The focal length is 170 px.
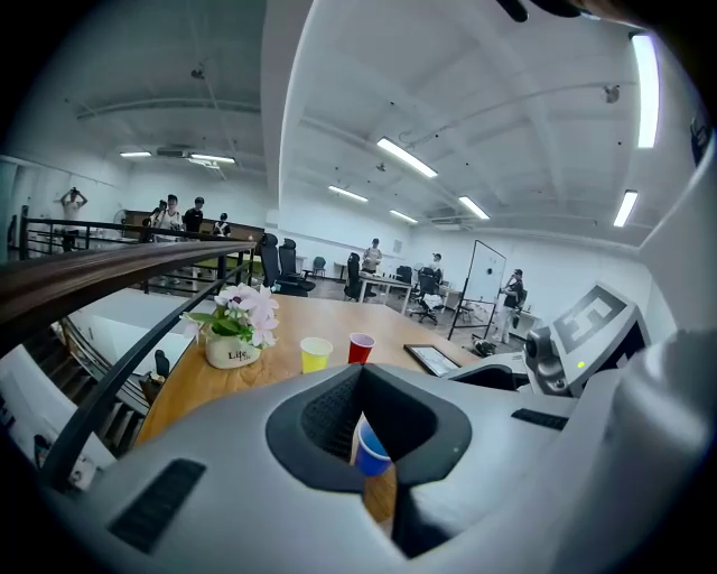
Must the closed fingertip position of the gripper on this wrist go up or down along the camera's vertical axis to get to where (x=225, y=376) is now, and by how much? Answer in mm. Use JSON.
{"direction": "down", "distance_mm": 135}

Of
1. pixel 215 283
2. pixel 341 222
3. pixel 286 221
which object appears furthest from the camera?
pixel 341 222

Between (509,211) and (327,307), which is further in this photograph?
(509,211)

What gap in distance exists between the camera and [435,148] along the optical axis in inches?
106.87

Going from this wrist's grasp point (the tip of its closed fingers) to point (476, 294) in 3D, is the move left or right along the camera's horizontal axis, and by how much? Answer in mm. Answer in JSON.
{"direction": "right", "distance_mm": 1854}

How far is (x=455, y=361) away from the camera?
21.46 inches

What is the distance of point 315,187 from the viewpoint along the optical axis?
5193 millimetres

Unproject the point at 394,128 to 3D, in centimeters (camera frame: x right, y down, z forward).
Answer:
(65.6, -289.3, 243.7)

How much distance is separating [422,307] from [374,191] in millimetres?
3964

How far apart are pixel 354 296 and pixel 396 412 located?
3.101 metres

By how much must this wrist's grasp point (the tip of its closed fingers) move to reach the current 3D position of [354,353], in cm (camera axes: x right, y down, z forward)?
(-2.1, 13.4, 32.5)

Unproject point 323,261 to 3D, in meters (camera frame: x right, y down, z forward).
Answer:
(-1.252, -0.782, 5.735)

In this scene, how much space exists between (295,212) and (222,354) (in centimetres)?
574.5

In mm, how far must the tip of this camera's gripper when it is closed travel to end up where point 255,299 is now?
274

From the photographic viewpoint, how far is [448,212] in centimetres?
519.7

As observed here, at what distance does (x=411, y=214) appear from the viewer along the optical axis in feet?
19.978

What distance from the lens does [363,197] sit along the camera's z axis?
5.259 meters

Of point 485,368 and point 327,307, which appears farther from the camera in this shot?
point 327,307

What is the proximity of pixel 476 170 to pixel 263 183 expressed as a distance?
5.840 m

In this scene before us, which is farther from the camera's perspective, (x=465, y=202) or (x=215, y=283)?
(x=465, y=202)

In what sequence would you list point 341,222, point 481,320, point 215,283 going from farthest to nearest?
point 341,222 → point 481,320 → point 215,283

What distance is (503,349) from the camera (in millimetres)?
2744

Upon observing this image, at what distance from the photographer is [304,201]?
16.917 feet

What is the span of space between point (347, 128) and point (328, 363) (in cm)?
391.4

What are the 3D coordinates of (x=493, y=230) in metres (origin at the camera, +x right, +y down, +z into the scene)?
(4.232, -1.707, 4.391)

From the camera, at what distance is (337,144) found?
3.074 m

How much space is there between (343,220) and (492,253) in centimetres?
473.5
